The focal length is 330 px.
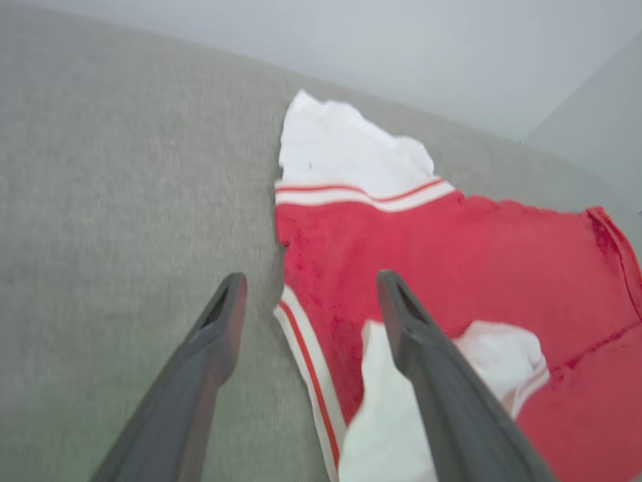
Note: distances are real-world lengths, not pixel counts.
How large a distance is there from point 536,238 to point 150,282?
0.324m

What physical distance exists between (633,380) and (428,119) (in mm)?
309

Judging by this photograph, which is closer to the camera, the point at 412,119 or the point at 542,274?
the point at 542,274

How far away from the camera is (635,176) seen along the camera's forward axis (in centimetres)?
98.5

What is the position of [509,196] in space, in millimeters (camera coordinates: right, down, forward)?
(193, -46, 340)

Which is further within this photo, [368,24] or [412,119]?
[368,24]

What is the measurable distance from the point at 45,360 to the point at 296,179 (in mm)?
162

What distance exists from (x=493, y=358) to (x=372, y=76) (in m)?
0.478

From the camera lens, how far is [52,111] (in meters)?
0.196

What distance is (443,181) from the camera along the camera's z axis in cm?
27.7

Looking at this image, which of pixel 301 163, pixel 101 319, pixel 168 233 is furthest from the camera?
pixel 301 163

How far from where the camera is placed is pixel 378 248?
222 millimetres

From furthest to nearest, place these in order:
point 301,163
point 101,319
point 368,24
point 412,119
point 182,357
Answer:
1. point 368,24
2. point 412,119
3. point 301,163
4. point 101,319
5. point 182,357

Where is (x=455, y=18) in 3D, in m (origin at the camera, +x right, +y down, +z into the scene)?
(0.196, -0.327, 0.472)

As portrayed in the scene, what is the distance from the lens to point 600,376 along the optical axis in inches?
9.87

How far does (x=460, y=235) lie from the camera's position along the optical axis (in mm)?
269

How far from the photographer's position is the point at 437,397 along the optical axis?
6.7cm

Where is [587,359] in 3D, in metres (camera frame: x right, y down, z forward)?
(0.202, 0.090, 0.252)

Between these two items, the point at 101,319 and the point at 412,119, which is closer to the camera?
the point at 101,319

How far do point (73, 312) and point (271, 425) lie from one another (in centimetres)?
10.4

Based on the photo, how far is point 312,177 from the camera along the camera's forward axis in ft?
0.750

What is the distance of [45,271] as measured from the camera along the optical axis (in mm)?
149

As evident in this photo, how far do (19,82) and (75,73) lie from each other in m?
0.034
